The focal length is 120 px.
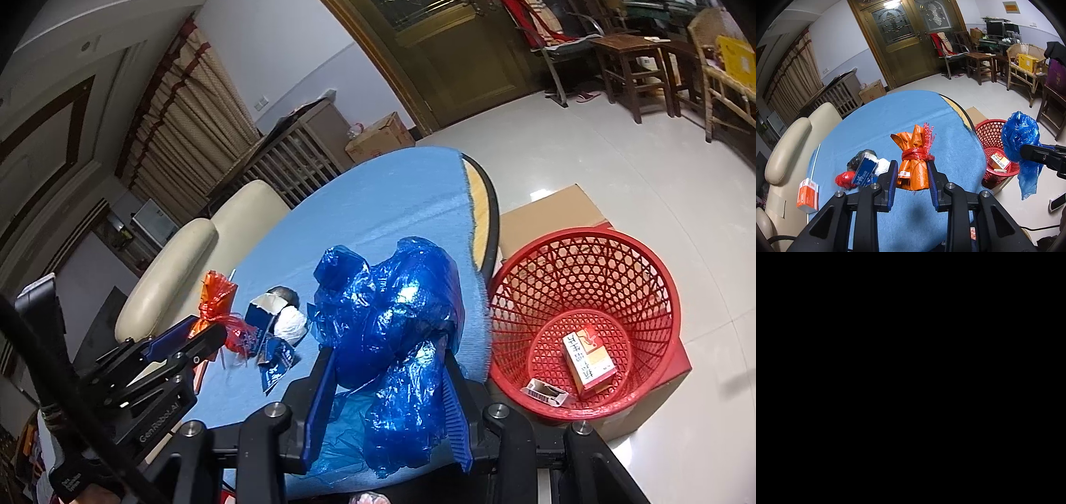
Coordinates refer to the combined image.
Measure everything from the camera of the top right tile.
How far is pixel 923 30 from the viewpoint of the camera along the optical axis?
71.59 inches

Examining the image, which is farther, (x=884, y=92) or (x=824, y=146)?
(x=884, y=92)

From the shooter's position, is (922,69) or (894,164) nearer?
(894,164)

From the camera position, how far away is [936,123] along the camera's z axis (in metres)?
0.405

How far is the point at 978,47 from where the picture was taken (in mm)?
1874

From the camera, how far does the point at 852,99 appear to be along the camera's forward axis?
1960mm

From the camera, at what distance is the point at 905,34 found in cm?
186.2

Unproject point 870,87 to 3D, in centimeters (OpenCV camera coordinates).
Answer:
(-81.6, -91.0, 217.8)

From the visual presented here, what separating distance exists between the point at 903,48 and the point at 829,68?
1740mm

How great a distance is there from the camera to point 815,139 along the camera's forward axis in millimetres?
642

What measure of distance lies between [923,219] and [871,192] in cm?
20.8

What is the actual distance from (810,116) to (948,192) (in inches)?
41.83

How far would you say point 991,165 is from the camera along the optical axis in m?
0.366

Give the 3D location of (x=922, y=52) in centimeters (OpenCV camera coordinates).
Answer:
(25.0, -175.5, 216.5)

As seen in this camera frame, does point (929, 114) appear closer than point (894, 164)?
No

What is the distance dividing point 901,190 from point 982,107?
1395 millimetres

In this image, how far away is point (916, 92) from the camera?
2.100 feet

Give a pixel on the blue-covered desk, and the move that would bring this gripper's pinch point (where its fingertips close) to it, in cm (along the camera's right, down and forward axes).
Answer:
[881,126], offset (-12.8, -6.3, 38.6)
